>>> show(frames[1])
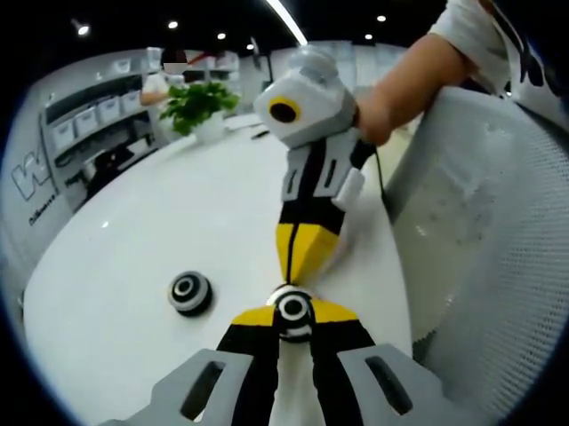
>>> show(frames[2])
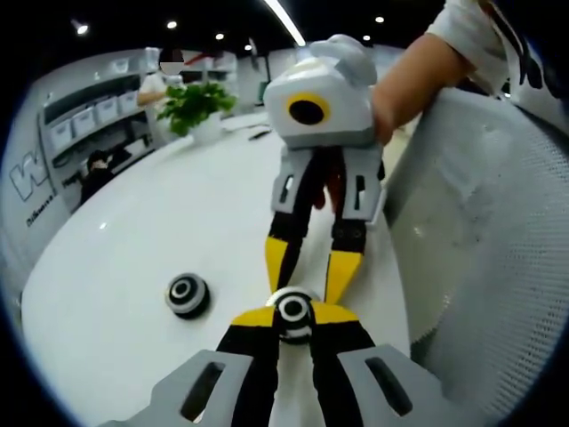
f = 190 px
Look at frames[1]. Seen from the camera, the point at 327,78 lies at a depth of 122 millimeters.
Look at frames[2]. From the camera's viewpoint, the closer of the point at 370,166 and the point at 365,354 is the point at 365,354.
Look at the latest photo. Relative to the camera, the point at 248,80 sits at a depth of 3748 millimeters.
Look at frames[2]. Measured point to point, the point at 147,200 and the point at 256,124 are 758 millimeters apart.
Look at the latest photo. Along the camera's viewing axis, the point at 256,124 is 923 millimeters out.
